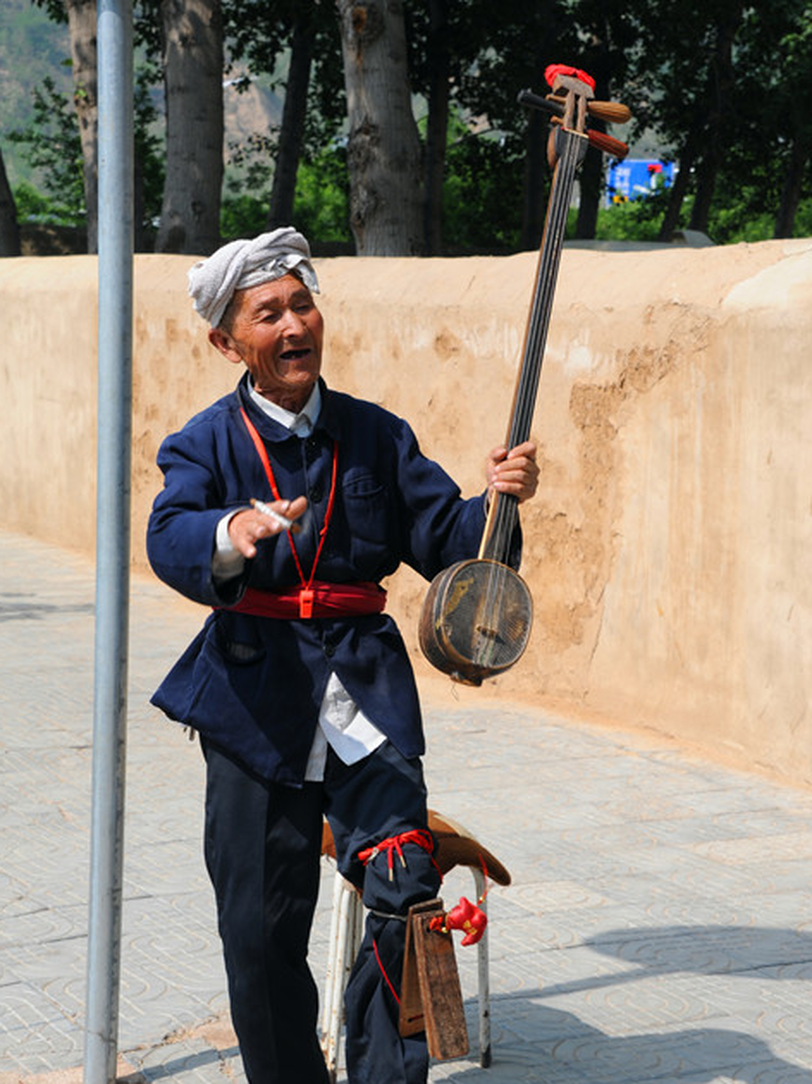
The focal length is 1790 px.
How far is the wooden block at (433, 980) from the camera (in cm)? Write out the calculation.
Endpoints: (419, 904), (440, 1061)
Physical span: about 29.3 cm
Span in the image = sqrt((440 - 419)^2 + (1061 - 904)^2) = 158 px
Distance from the camera = focal length * physical span / span in the image = 1790 * 29.3 / 158 = 331.9 cm
